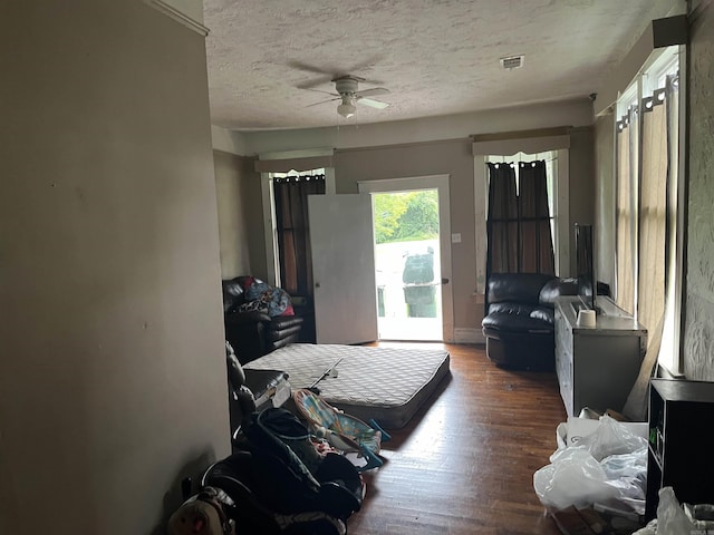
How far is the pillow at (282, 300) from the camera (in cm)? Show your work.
Edges: (277, 287), (277, 316)
True span ≈ 32.8 cm
Span in the image = 316 - 287 = 29 px
Focal length ≈ 490 px
Distance from the camera = focal length × true span / span in the image = 490 × 32.8 / 29 = 554.2 cm
